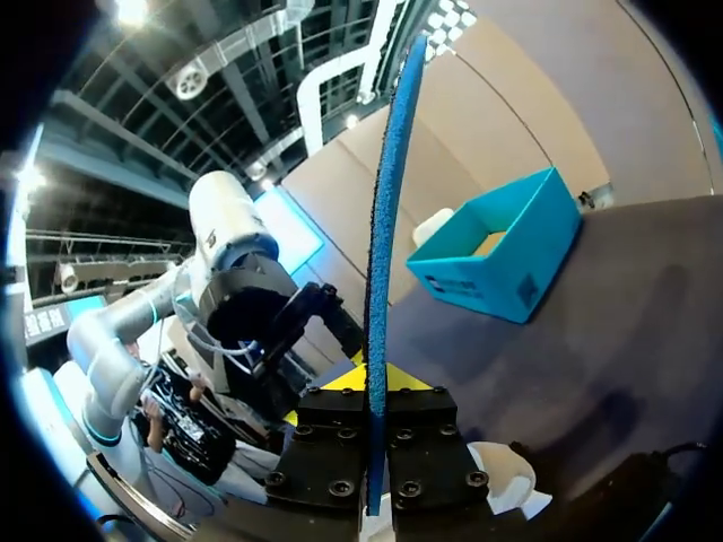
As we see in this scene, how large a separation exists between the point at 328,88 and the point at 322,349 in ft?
19.18

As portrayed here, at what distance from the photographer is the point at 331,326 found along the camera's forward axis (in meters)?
0.21

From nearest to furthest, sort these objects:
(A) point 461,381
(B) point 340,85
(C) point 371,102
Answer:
(A) point 461,381 → (B) point 340,85 → (C) point 371,102

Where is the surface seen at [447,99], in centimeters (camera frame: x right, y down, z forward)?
(62.6, -159.2, 162.7)

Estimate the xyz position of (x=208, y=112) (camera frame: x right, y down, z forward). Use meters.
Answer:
(-3.364, -3.283, 2.932)

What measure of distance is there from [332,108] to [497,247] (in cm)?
665.8

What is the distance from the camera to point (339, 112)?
5.22 meters

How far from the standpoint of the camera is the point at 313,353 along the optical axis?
2014 mm

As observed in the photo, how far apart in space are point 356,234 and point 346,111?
208.87 inches

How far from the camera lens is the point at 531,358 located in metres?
0.27

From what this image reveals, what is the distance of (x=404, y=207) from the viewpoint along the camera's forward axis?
2.00 metres

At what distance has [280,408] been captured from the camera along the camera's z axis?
0.20 m

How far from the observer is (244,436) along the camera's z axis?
1.92 metres

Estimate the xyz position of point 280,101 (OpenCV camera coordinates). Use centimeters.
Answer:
(-221.1, -402.0, 397.7)

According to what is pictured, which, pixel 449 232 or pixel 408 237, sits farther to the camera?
pixel 408 237

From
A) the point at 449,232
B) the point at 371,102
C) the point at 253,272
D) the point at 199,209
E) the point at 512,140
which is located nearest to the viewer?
the point at 253,272

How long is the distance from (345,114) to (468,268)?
21.758 ft

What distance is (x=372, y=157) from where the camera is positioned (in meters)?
1.91

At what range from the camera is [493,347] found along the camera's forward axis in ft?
1.16

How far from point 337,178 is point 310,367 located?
5.547 feet

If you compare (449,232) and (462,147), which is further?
(462,147)

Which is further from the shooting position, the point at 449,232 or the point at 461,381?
the point at 449,232

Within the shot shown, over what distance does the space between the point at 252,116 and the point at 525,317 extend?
5814mm
